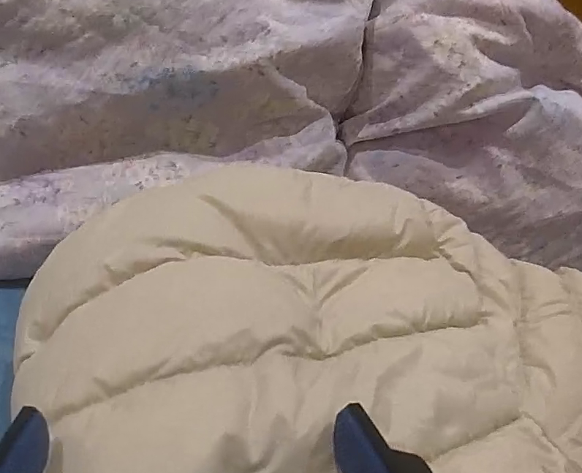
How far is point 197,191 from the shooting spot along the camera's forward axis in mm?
184

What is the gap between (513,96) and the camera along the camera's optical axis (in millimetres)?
313

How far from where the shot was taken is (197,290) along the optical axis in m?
0.149

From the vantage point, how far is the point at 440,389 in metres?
0.156

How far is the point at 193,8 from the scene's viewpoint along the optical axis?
0.260m

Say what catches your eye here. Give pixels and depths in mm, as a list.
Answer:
- crumpled lilac duvet (63, 78): 248 mm
- cream puffer jacket (268, 407): 127 mm

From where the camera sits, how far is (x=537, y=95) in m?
0.314

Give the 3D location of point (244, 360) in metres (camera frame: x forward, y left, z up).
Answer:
(0.137, 0.014, -0.039)

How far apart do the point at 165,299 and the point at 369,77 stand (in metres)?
0.277

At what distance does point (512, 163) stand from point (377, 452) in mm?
307

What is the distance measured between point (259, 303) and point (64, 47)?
21.5 centimetres

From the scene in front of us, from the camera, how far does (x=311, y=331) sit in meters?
0.155

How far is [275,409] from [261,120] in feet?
0.736

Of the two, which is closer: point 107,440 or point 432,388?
point 107,440

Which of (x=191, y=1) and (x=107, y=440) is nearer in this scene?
(x=107, y=440)

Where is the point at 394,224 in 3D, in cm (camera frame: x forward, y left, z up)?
(20.3, -4.7, 0.6)

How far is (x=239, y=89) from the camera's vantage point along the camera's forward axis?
284mm

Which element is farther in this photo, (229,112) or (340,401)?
(229,112)
